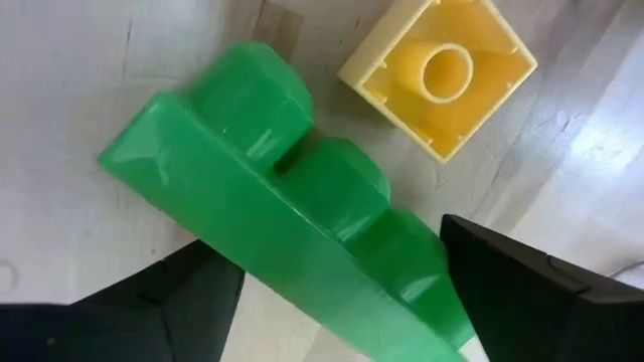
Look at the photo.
Taking the long green brick at (303,241) as the fixed target, in which direction, right or left, must the small square yellow brick at (440,74) travel within the frame? Left.
Direction in the image for moving the small square yellow brick at (440,74) to the long green brick at (303,241)? Answer up or down. Down.
